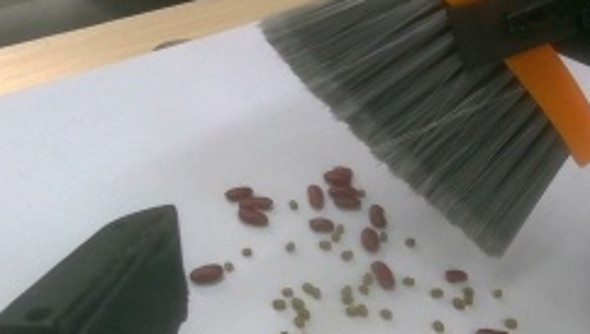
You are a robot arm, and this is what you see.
Query: Estimate how far from the lens the bristles near (442,113) is.
A. 0.024m
B. 0.098m
C. 0.196m
D. 0.049m
Result: C
Query: Estimate how far from the lens the beans near (344,296) is.
A. 0.515m
B. 0.112m
C. 0.240m
Result: C
Query: Estimate how far from the lens pixel (369,171) is.
A. 0.625m
B. 0.160m
C. 0.316m
D. 0.081m
Result: C
